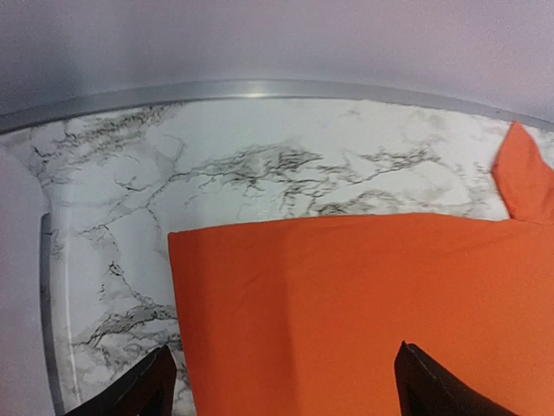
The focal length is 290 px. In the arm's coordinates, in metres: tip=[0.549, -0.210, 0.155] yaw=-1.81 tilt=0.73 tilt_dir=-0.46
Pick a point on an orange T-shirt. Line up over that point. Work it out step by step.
Orange T-shirt: at (299, 309)
Going straight down, the gripper lands at: (255, 327)
Error right in the picture ≈ 0.035 m
Error up in the picture ≈ 0.013 m
Picture right, in the arm's axes = (cos(yaw), sin(yaw)) = (cos(-1.81), sin(-1.81)) = (-0.237, -0.972)
Picture up, in the arm's axes = (-sin(yaw), cos(yaw)) = (0.972, -0.237)
Move = error right * picture right + error up * picture up = 0.035 * (-0.237, -0.972) + 0.013 * (0.972, -0.237) = (0.004, -0.037) m
Goal = tip + move = (0.549, -0.210) + (0.004, -0.037) = (0.553, -0.247) m
Length of the move = sqrt(0.004^2 + (-0.037)^2) = 0.037 m
Lined up before moving (within 0.02 m)? 0.037 >= 0.02, so no
